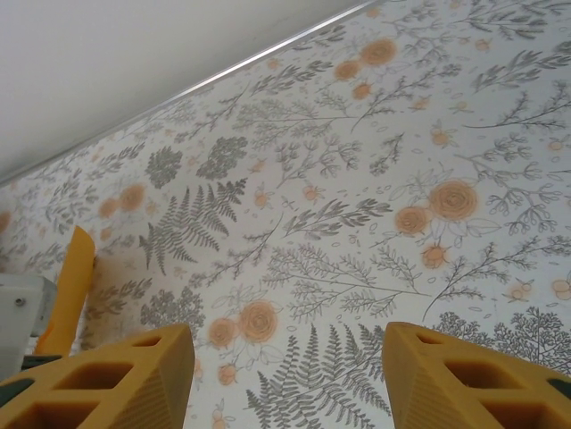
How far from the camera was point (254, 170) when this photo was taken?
411 mm

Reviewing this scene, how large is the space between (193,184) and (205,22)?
0.22 meters

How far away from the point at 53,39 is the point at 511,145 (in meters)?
0.54

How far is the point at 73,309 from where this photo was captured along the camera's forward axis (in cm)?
38.8

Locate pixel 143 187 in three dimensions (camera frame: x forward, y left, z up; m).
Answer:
(0.467, 0.190, 0.035)

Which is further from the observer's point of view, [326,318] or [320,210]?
[320,210]

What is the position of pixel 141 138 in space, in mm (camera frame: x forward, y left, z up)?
(502, 208, 107)

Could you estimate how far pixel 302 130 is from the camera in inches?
16.04

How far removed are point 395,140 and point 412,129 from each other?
21mm

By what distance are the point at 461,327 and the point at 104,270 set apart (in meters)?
0.40

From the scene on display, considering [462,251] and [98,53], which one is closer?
[462,251]

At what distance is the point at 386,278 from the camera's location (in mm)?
315

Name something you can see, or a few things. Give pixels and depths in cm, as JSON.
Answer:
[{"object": "paper", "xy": [76, 277], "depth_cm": 39.7}]

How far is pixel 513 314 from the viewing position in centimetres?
27.1

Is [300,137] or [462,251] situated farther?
[300,137]

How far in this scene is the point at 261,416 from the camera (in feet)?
1.02

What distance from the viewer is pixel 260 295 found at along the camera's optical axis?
1.156 feet

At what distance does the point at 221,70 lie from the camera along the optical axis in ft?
1.63
